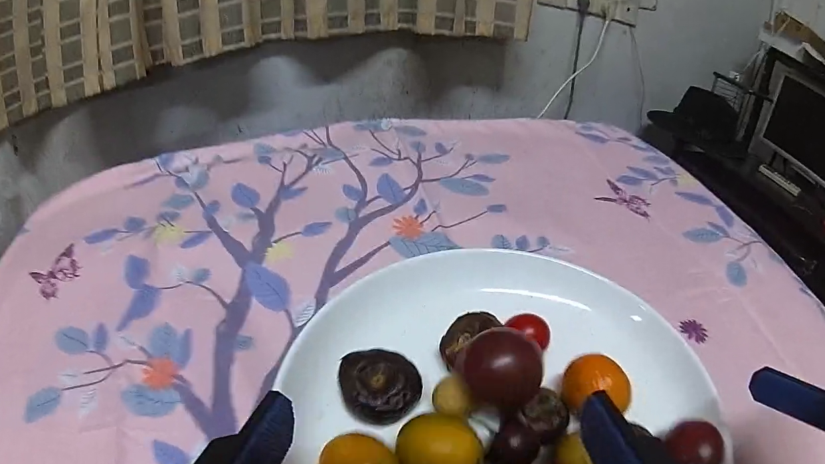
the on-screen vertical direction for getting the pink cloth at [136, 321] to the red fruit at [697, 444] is down
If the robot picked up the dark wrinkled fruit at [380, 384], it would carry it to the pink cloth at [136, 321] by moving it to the left in the frame.
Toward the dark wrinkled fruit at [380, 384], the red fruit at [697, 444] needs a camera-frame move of 16 cm left, 3 cm up and 4 cm forward.
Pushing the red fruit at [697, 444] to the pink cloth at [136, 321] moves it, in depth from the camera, farther
